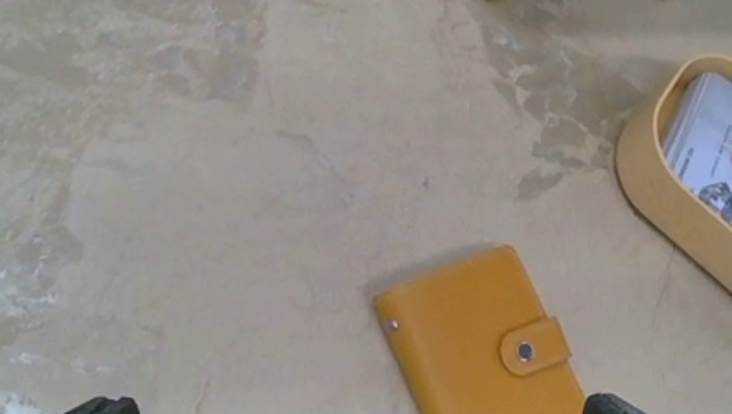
The photo places the point at (80, 286) at a depth of 33.7 centimeters.
A string stretched from the point at (729, 45) to the point at (80, 286) would measure 42.1 centimeters.
The depth of the point at (729, 45) is 51.2 centimeters.
Of the point at (578, 153) and the point at (72, 367), the one in front from the camera's view is the point at (72, 367).
